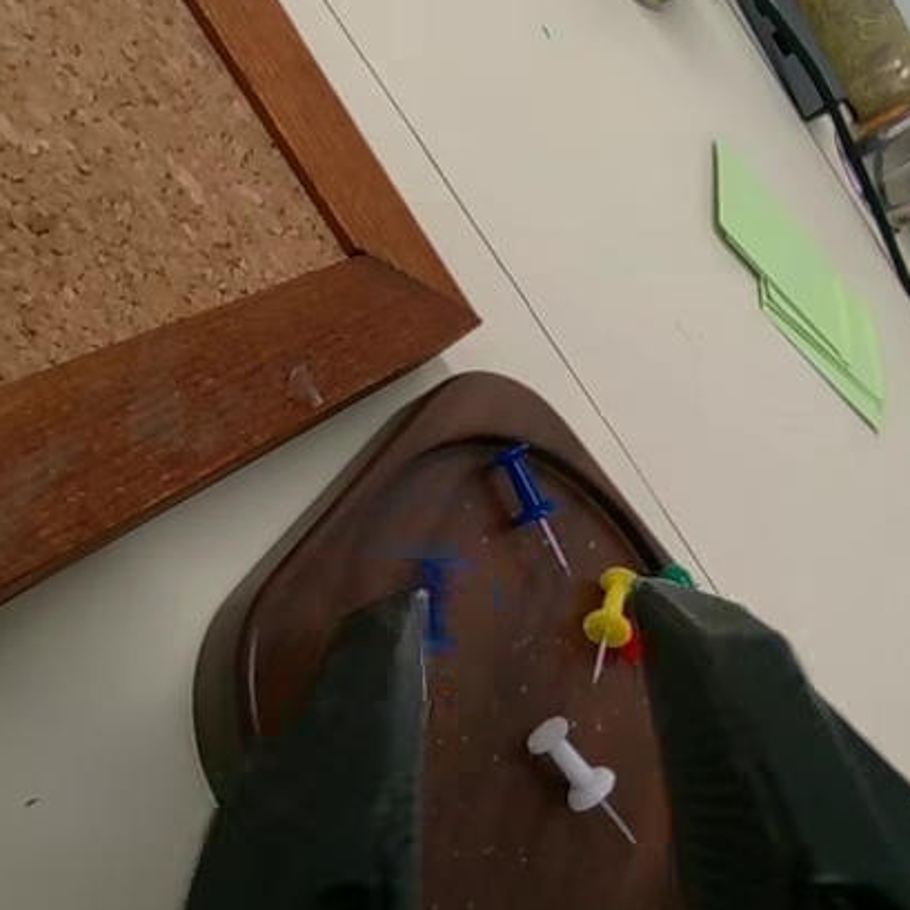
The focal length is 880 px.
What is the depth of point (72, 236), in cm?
11.4
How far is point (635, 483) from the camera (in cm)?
22.0
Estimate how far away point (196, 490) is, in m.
0.114
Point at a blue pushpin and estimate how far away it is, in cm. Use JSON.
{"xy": [535, 510], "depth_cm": 16.2}
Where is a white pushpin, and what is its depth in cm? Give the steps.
Pixel: (588, 784)
Endpoints: (537, 727), (635, 840)
Apparent size = sqrt((635 - 537)**2 + (840 - 727)**2) = 150 px
Real size ~ 2.6 cm
Depth = focal length * real size / apparent size = 880 * 2.6 / 150 = 15.3 cm
